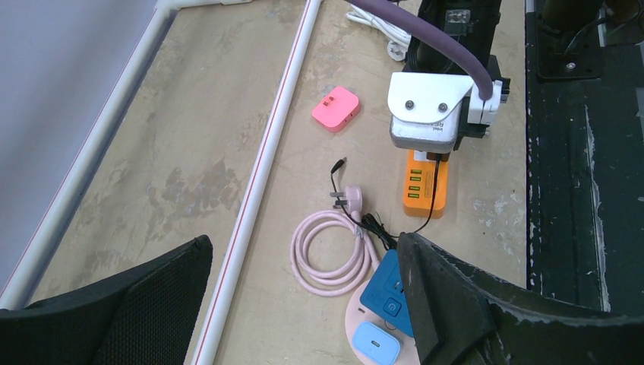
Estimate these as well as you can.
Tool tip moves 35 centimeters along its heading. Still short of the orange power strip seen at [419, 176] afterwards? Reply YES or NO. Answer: NO
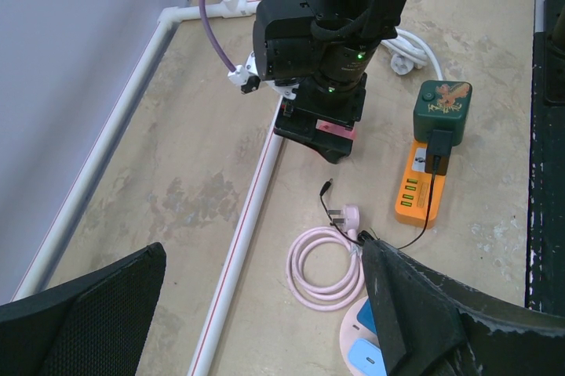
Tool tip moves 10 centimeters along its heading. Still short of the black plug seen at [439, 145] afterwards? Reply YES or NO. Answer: YES
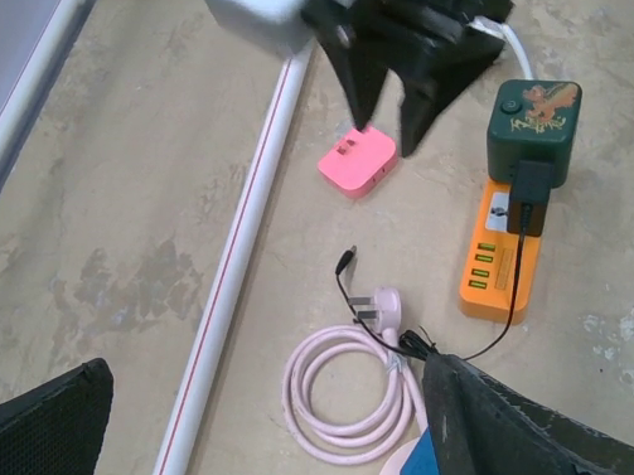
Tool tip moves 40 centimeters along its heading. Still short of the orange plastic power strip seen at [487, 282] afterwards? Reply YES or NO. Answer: NO
